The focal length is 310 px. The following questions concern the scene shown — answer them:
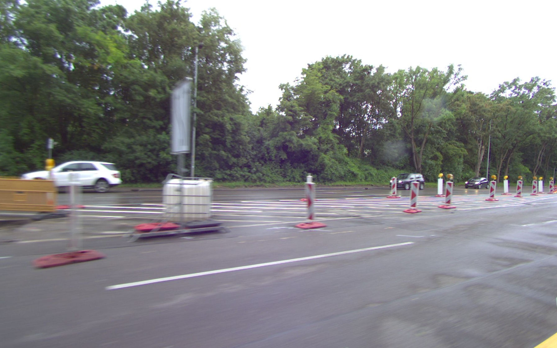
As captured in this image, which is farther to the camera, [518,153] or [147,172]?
[518,153]

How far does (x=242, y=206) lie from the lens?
11.9m

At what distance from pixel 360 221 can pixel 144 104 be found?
891 inches

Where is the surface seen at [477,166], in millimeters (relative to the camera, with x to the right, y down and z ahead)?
(33948, -1205, 52438)

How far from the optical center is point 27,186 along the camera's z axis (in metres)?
8.95

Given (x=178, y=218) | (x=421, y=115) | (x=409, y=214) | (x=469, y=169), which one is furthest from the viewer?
(x=469, y=169)

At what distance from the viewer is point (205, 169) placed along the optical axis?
2453cm

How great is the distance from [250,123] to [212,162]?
270 inches

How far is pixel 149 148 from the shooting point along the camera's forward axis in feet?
74.1

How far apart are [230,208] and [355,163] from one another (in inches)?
1053

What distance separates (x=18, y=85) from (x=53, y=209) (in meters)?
17.2

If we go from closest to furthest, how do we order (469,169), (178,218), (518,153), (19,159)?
(178,218), (19,159), (469,169), (518,153)

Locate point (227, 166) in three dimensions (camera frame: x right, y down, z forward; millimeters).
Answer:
(-4337, -573, 26012)

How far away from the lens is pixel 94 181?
17.4 metres

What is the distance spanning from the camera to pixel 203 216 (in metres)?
7.95

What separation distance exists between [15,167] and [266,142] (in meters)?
18.2

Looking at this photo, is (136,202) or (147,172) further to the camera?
(147,172)

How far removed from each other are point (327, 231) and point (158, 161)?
2099 cm

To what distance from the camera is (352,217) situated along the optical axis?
10.4m

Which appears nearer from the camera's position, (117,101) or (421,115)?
(117,101)

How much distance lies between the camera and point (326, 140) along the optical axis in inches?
1275

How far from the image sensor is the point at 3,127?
18.4m

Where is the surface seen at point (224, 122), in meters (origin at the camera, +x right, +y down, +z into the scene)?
(-4.25, -3.90, 24.26)
